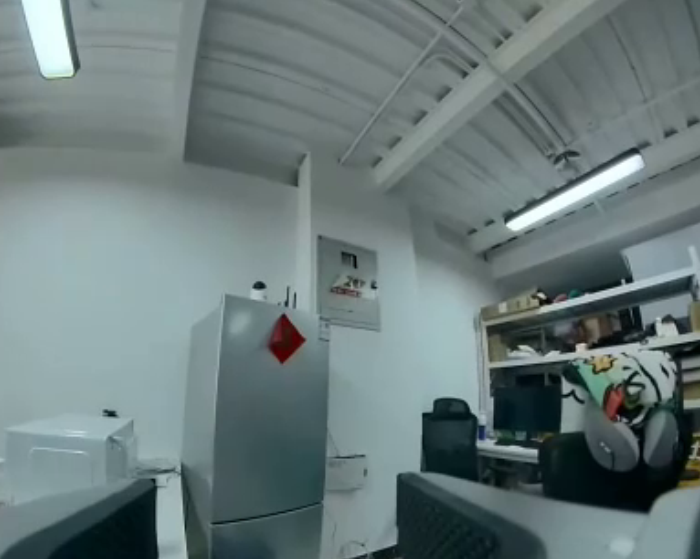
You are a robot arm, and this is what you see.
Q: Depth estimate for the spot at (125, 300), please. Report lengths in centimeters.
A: 115.9
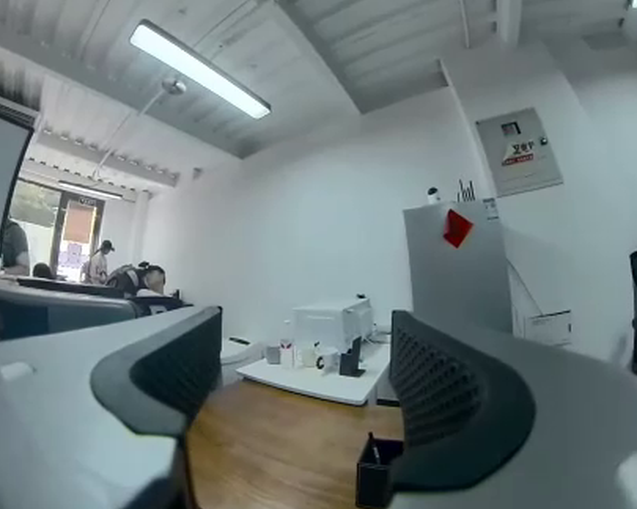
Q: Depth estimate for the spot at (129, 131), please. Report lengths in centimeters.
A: 221.5
